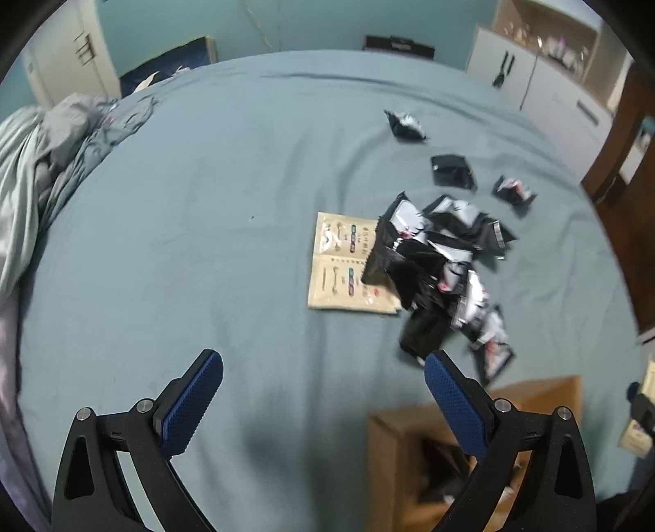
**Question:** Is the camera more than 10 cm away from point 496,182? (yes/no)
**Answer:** yes

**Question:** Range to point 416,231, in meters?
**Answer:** Estimated at 0.209 m.

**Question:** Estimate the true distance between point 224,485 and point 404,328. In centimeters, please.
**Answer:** ~20.5 cm

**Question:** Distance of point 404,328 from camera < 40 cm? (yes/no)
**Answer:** yes

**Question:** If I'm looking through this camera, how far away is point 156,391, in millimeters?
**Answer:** The depth is 172 mm.

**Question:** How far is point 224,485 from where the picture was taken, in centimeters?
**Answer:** Point 224,485 sits about 14.4 cm away.

